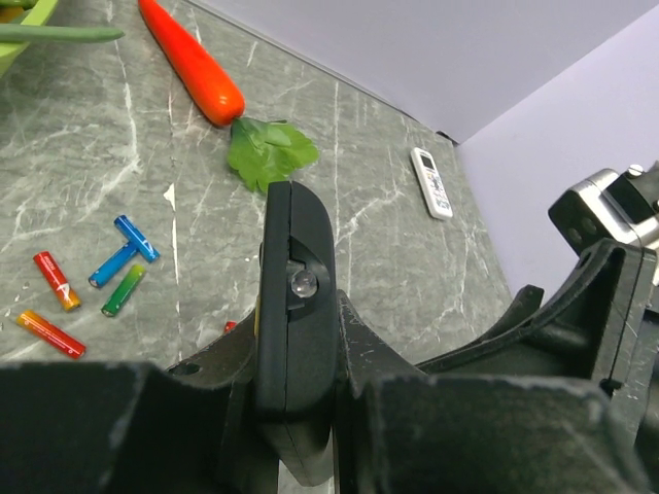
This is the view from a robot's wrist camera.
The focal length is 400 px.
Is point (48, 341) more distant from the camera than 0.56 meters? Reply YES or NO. NO
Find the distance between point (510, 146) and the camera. Relative to the camera, point (510, 146) sits at a depth of 0.802 meters.
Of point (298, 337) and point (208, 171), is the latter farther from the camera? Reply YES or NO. YES
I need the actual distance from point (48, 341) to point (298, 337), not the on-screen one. Point (48, 341) and point (298, 337) are 0.254 meters apart.
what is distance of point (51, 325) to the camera The camera is separated from point (51, 325) by 0.257 meters.
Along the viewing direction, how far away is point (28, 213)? Measured from the camera, point (28, 213) is 0.283 meters away.
